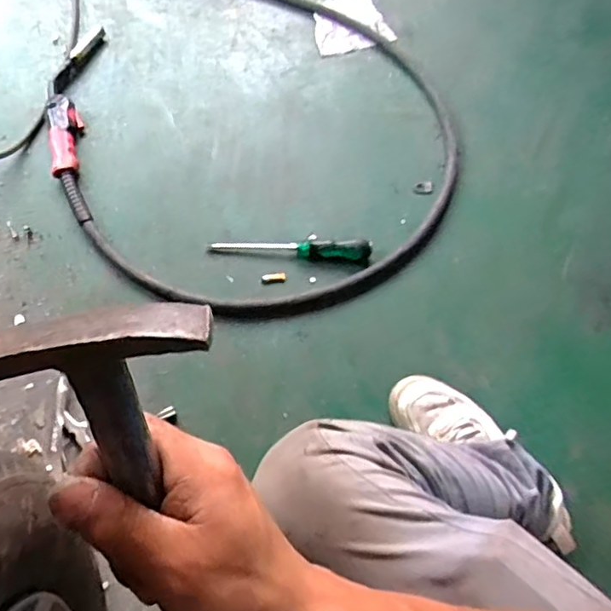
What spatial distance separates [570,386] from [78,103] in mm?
969

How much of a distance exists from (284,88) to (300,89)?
0.104 feet

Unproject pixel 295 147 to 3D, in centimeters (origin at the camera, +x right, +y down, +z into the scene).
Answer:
(-2.0, -28.5, 108.6)

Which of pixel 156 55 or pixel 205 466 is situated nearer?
pixel 205 466

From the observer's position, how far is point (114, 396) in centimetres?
23.6

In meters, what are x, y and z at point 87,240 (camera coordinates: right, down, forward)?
(-0.352, -0.104, 0.942)

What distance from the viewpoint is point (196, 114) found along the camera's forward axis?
109.2 cm

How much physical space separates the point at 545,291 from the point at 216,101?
25.96 inches

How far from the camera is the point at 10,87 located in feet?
3.521

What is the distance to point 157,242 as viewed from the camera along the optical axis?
3.151 feet

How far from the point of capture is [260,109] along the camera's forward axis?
1112 mm

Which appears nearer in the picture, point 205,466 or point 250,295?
point 205,466

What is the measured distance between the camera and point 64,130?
1011 mm

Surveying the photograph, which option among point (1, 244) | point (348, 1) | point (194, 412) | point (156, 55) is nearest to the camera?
point (194, 412)

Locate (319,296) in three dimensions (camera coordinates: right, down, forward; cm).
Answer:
(2.1, -1.3, 93.8)

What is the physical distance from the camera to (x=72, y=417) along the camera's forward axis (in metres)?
0.803

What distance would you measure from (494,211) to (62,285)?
710 millimetres

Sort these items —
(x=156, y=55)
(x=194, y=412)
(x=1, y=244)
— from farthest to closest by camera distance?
(x=156, y=55) → (x=1, y=244) → (x=194, y=412)

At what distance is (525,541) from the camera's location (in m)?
0.453

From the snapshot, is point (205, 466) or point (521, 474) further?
point (521, 474)

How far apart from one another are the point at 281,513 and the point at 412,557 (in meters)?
0.093

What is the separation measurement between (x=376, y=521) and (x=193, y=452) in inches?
8.33

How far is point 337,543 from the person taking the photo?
43.1 cm
